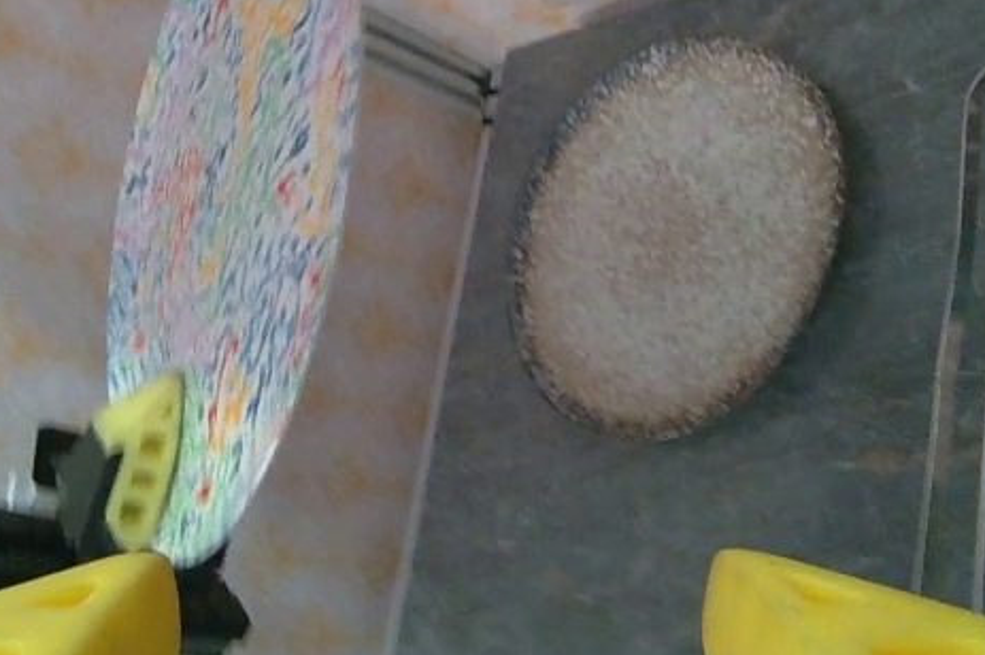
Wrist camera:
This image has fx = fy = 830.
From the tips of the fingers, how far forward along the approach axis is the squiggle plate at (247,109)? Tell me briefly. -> Approx. 22.1 centimeters.
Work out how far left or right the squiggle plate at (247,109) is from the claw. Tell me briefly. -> About 6.8 centimeters left, I think.
